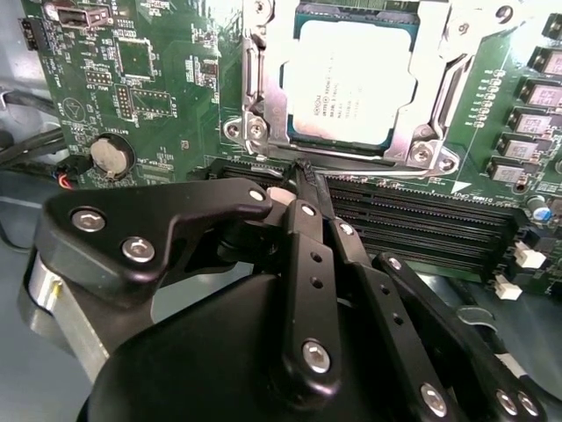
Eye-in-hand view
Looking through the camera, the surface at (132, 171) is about nineteen centimetres away.
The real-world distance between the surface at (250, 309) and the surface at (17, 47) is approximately twenty centimetres.
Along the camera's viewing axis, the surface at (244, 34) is thirteen centimetres out.
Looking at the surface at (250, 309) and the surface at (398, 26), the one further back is the surface at (398, 26).
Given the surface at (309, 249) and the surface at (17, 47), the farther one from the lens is the surface at (17, 47).
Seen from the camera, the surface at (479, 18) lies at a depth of twelve centimetres.
